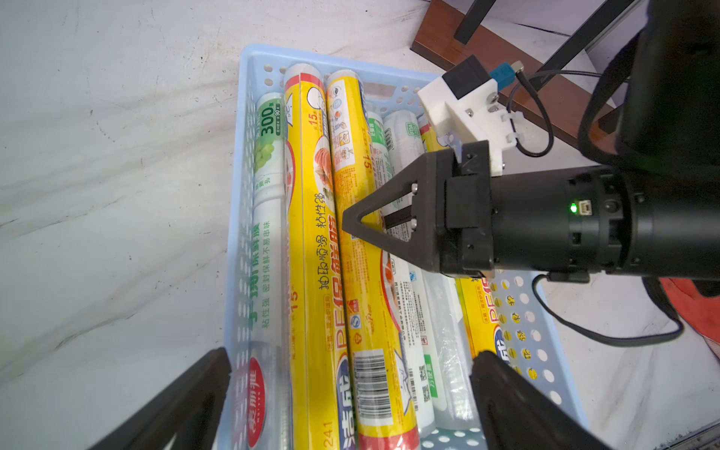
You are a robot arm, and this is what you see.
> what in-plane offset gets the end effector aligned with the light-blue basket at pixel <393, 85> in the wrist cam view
right: 44 millimeters; up: 88 millimeters
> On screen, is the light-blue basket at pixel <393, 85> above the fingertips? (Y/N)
Y
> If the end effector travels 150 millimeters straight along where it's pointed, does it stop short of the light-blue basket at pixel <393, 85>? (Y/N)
Y
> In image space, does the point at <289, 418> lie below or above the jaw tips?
below
